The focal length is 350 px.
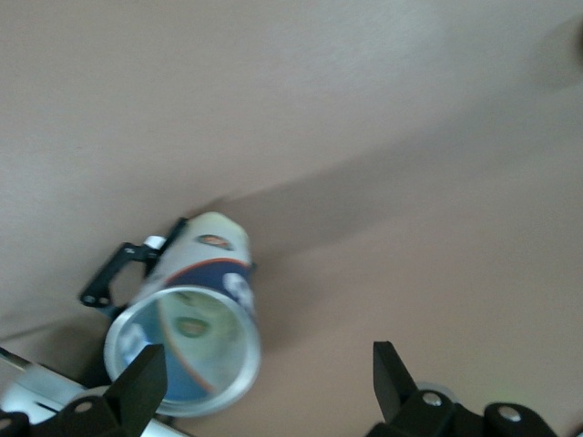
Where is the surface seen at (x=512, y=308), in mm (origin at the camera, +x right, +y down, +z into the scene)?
(282, 114, 451)

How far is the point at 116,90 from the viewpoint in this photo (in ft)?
1.071

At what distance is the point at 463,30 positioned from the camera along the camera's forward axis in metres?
0.350

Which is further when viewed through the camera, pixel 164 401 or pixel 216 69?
pixel 216 69

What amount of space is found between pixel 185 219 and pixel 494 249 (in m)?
0.360

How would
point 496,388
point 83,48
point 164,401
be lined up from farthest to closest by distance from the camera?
point 496,388 > point 83,48 > point 164,401

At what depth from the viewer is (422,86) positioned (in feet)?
1.183

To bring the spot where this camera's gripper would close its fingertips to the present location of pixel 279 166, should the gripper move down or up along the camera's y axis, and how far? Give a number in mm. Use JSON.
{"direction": "up", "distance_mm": 115}

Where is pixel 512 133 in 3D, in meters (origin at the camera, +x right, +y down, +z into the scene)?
(0.242, -0.096, 0.386)

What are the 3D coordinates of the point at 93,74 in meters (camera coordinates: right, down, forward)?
(-0.184, -0.134, 0.321)

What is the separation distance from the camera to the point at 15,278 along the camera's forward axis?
0.358 m

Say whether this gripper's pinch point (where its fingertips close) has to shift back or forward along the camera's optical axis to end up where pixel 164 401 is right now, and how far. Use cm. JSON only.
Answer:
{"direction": "forward", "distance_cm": 5.2}

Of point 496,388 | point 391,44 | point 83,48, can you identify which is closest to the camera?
point 83,48

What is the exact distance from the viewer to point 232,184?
36.4cm

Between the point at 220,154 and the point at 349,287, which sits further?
the point at 349,287

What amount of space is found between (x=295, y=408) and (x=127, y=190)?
33.7 cm

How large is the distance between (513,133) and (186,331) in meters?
0.389

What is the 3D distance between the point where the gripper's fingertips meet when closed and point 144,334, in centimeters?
9.7

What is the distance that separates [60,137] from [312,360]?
1.205ft

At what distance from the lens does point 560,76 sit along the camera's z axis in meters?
0.375

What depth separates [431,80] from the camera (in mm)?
360

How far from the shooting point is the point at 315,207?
0.381 metres

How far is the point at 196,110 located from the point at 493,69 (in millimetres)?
308

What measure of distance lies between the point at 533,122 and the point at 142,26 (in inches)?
16.25

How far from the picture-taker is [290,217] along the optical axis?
0.381m

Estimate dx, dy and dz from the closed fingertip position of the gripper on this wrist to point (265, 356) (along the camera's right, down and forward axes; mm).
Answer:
(-23, 106, 262)
